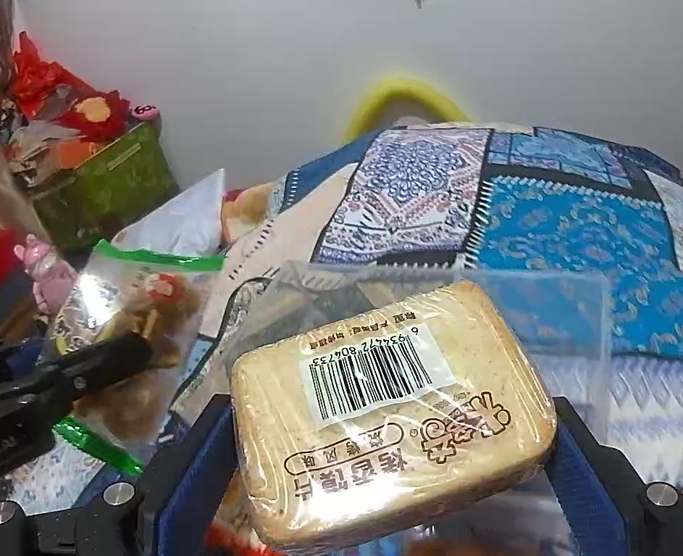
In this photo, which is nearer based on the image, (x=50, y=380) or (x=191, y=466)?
(x=191, y=466)

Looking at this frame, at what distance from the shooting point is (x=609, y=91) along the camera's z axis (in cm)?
106.7

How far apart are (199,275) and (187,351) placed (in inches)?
1.38

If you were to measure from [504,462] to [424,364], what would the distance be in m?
0.030

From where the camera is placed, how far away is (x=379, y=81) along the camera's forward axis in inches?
51.14

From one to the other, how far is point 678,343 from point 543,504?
0.207m

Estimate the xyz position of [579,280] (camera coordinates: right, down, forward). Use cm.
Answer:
(15.3, 0.1, 26.2)

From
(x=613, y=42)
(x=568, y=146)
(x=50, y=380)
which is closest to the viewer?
(x=50, y=380)

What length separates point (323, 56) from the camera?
4.256 feet

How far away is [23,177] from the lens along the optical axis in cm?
139.0

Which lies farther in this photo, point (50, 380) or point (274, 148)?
point (274, 148)

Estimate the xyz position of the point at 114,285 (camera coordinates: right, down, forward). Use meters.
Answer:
(-0.103, 0.003, 0.184)

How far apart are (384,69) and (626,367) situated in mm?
1224

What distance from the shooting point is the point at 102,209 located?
140.6cm

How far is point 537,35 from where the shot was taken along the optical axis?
1.048 metres

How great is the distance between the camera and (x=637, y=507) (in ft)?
0.198

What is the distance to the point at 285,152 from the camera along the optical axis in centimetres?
156.5

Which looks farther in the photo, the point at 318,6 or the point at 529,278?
the point at 318,6

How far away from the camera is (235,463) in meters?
0.104

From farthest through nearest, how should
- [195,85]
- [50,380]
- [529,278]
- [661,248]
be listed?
[195,85]
[661,248]
[529,278]
[50,380]

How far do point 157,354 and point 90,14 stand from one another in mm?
1890

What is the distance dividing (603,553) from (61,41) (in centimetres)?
222.1

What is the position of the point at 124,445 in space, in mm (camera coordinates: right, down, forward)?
(-95, 70, 168)
